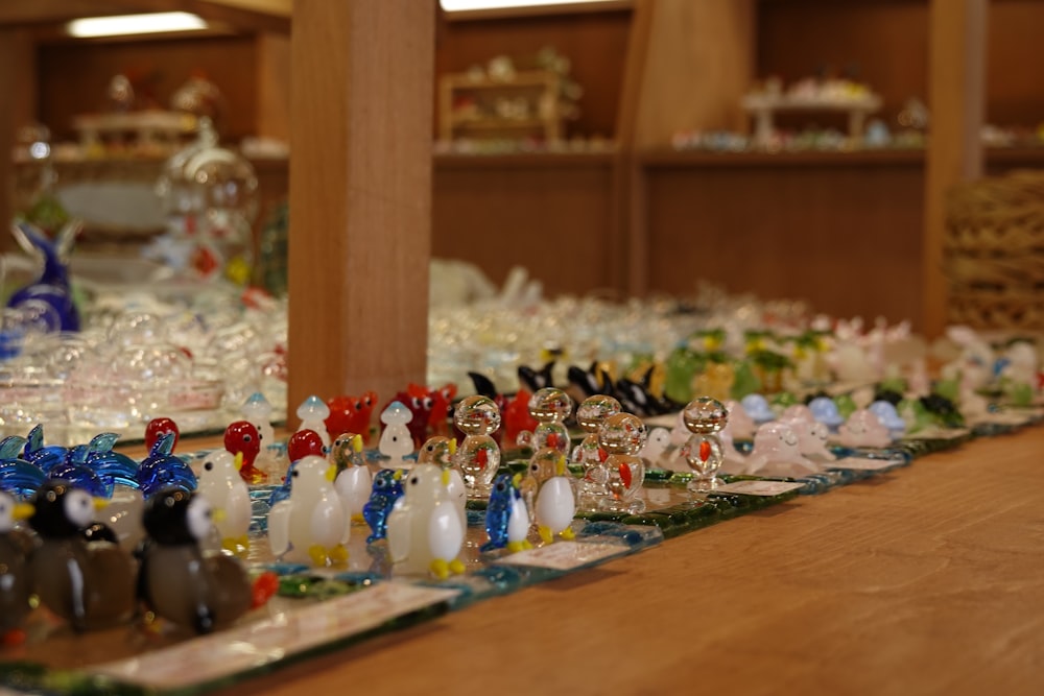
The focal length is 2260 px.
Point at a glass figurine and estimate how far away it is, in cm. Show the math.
Location: (78, 560)
Edges: (46, 482), (107, 627)
Size in pixels = sqrt((107 - 46)^2 + (627 - 482)^2) = 157 px
Physical size ≈ 3.5 cm
Depth = focal length * physical size / size in pixels = 2260 * 3.5 / 157 = 50.4 cm
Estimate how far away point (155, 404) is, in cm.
80.1
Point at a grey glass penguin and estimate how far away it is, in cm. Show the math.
Location: (188, 566)
Edges: (157, 493), (215, 629)
Size in pixels = sqrt((215 - 157)^2 + (629 - 493)^2) = 148 px
Physical size ≈ 3.3 cm
Depth = focal length * physical size / size in pixels = 2260 * 3.3 / 148 = 50.4 cm
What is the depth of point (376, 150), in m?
0.793
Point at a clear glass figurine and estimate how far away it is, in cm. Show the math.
Location: (592, 444)
Edges: (590, 495), (596, 394)
Size in pixels = sqrt((596 - 590)^2 + (495 - 394)^2) = 101 px
Physical size ≈ 2.9 cm
Depth = focal length * physical size / size in pixels = 2260 * 2.9 / 101 = 64.9 cm
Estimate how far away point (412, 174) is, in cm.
81.2
